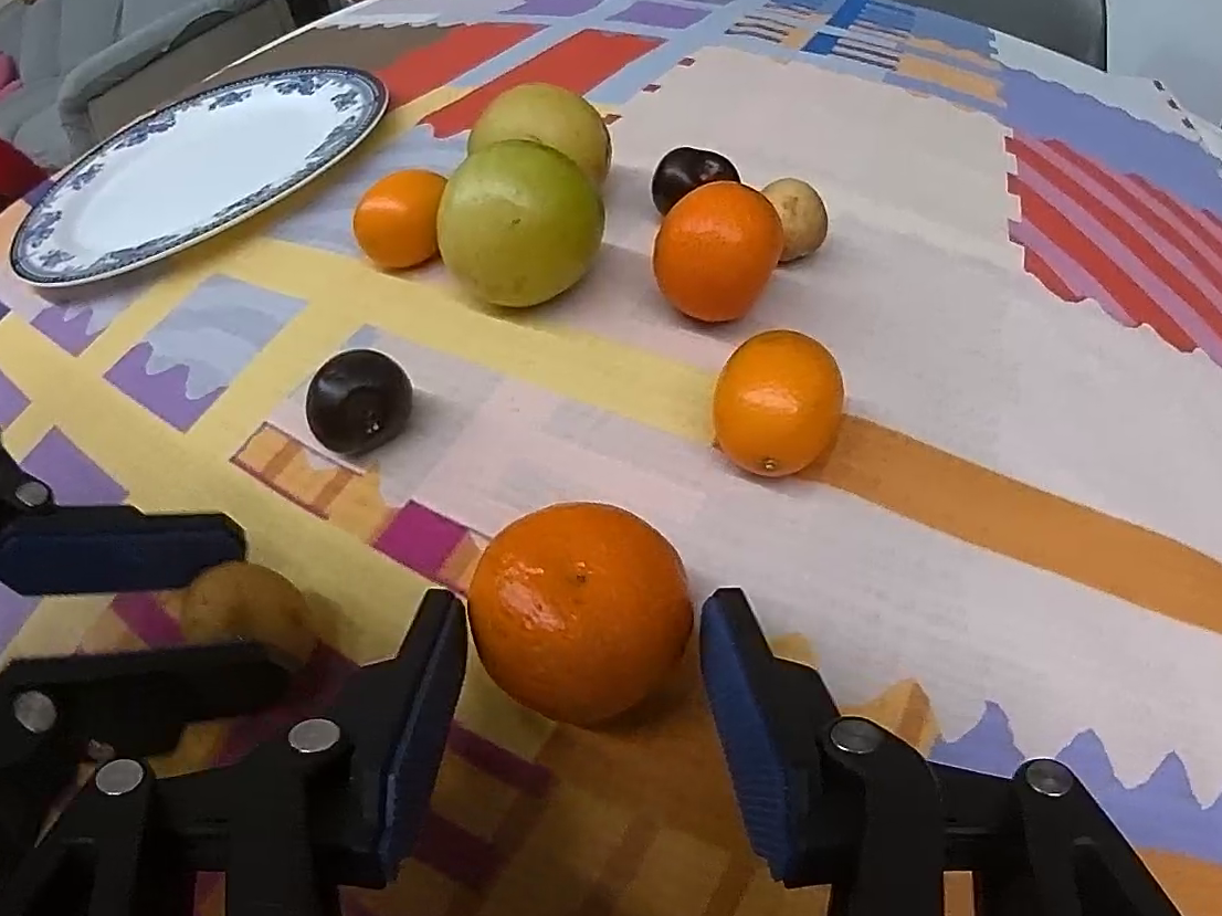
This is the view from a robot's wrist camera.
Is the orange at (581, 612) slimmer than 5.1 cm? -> Yes.
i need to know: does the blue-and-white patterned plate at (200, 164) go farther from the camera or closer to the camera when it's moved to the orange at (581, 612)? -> Closer.
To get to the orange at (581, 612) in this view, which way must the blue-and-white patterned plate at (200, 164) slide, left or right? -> Right.
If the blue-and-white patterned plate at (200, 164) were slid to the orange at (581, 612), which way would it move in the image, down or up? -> Down.
